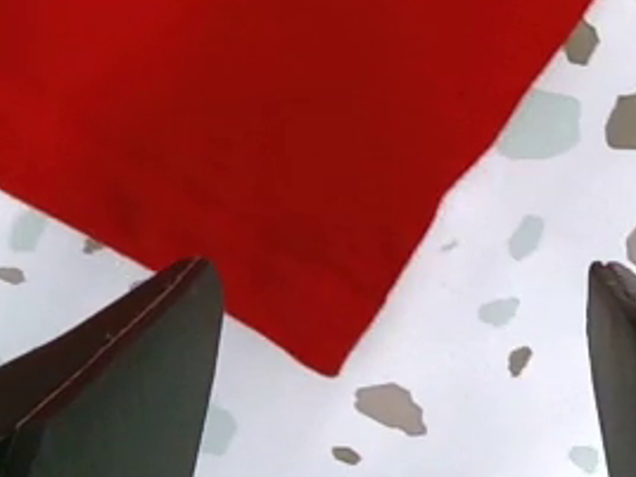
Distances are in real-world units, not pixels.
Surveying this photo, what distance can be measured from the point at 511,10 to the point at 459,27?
0.011m

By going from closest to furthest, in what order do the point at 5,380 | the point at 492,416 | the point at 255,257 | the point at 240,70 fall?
the point at 5,380
the point at 240,70
the point at 255,257
the point at 492,416

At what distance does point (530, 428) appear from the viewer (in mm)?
236

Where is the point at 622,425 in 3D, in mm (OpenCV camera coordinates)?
(40, 25, 120)

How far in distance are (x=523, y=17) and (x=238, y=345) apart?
100 mm

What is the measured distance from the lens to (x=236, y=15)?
0.614ft

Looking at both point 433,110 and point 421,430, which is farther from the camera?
point 421,430

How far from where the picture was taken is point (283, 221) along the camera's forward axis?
209 millimetres

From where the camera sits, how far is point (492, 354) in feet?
0.739

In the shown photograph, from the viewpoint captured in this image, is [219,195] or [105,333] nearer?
[105,333]

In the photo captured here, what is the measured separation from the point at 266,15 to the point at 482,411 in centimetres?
11.2

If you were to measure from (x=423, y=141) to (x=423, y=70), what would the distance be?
16 mm

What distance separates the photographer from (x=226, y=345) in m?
0.225

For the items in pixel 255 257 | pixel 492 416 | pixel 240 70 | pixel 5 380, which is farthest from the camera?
pixel 492 416

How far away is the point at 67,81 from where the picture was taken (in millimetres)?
195

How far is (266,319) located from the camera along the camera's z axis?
0.221 m

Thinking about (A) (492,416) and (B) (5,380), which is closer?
(B) (5,380)

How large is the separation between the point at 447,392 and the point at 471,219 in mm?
48

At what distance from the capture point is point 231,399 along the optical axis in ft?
0.762

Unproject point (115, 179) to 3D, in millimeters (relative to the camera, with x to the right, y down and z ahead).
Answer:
(-43, -13, 205)

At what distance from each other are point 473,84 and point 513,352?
70mm

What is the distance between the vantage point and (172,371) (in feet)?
0.421

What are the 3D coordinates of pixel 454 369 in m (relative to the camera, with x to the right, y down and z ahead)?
(0.033, 0.031, 0.227)
